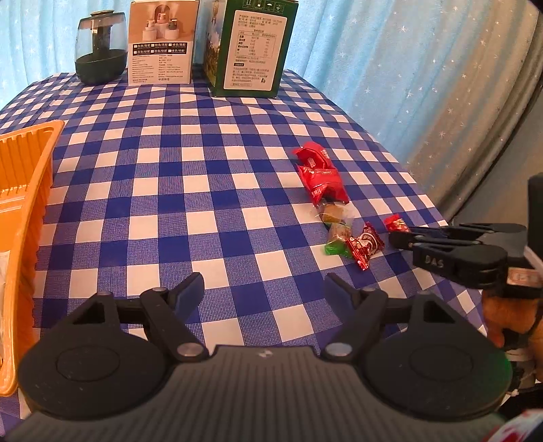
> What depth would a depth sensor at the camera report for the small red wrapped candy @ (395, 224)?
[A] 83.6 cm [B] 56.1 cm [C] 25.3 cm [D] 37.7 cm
C
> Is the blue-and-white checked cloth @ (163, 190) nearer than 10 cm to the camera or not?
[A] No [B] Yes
A
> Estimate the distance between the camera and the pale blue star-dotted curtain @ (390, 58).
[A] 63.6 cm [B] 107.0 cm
A
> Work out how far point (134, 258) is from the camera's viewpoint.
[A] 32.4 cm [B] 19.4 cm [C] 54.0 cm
B
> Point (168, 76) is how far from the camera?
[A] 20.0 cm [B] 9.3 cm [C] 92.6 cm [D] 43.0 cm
D
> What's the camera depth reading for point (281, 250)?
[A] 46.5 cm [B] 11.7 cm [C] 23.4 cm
C
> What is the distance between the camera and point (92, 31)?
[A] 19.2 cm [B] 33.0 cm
B
